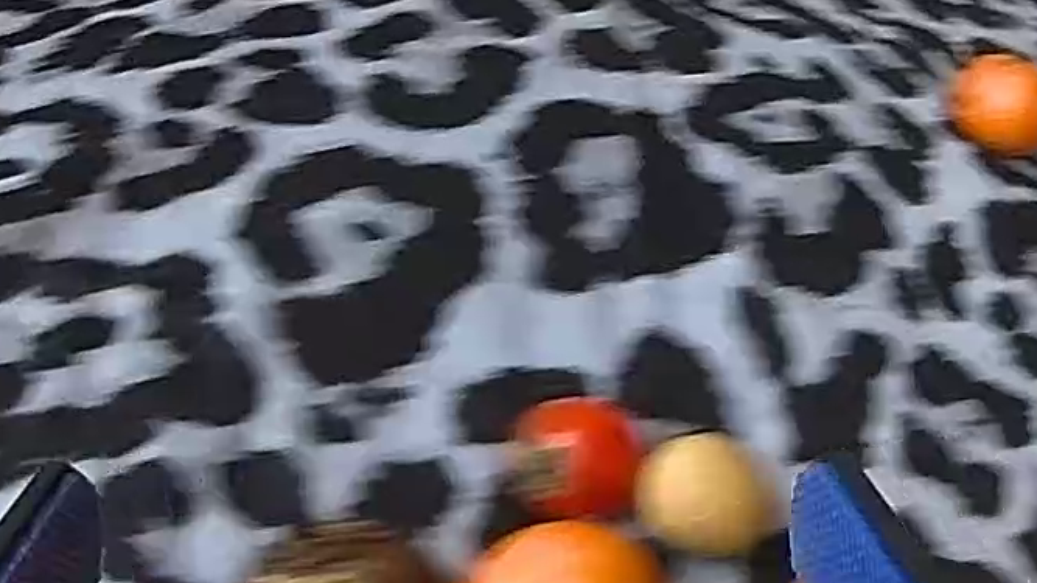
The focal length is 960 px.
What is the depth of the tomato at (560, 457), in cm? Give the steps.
Actual size: about 2.7 cm
Opposite edges: (511, 459), (639, 455)
Size in pixels = sqrt((639 - 511)^2 + (459 - 455)^2) = 128 px
Distance from the camera = focal length * actual size / size in pixels = 960 * 2.7 / 128 = 20.2 cm
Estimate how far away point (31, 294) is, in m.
0.232
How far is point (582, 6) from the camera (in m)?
0.351
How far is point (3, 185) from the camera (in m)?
0.252
